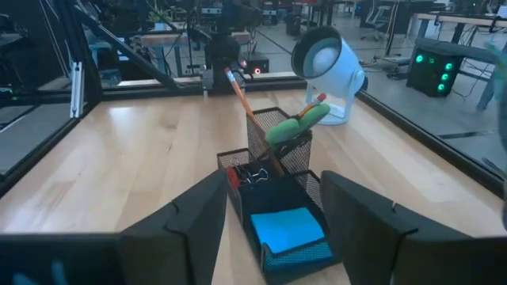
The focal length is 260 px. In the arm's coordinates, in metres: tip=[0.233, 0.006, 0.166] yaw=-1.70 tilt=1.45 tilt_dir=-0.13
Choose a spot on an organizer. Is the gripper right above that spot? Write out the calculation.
Organizer: at (286, 193)
Spot straight below the gripper: below the image
Error right in the image ≈ 0.030 m
Error up in the image ≈ 0.181 m
Image right, in the arm's axes = (cos(yaw), sin(yaw)) = (cos(-1.70), sin(-1.70)) = (-0.129, -0.992)
Image up, in the arm's axes = (-sin(yaw), cos(yaw)) = (0.992, -0.129)
Move = error right * image right + error up * image up = 0.030 * (-0.129, -0.992) + 0.181 * (0.992, -0.129) = (0.176, -0.053) m
Target = tip + move = (0.233, 0.006) + (0.176, -0.053) = (0.409, -0.047) m
Length of the move = sqrt(0.176^2 + (-0.053)^2) = 0.184 m
Lined up (within 0.02 m)? 0.184 >= 0.02, so no
